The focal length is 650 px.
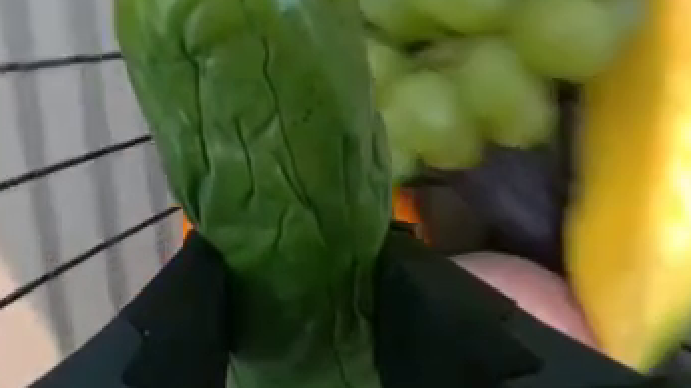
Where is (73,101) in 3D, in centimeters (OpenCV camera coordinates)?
(-11.0, -3.7, 24.6)

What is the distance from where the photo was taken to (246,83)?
0.251 feet

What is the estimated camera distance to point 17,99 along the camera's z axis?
248mm

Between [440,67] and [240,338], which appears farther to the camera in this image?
[440,67]

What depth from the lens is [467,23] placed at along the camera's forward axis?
15.7cm

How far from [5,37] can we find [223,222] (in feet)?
0.685

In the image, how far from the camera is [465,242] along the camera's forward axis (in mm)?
234

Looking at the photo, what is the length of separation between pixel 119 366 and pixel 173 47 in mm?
37

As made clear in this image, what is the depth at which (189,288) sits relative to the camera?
0.079 metres

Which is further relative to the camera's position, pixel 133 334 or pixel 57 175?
pixel 57 175

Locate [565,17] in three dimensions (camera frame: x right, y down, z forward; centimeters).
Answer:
(4.8, -4.0, 15.1)

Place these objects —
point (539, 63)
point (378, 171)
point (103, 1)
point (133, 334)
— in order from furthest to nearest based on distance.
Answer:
point (103, 1)
point (539, 63)
point (378, 171)
point (133, 334)

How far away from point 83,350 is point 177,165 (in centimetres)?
2.9

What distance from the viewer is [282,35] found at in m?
0.074

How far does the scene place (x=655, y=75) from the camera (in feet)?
0.594

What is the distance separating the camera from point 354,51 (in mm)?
81

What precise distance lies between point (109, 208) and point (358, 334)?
0.192 m

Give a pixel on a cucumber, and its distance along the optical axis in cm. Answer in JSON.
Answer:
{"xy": [262, 161], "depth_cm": 8.2}
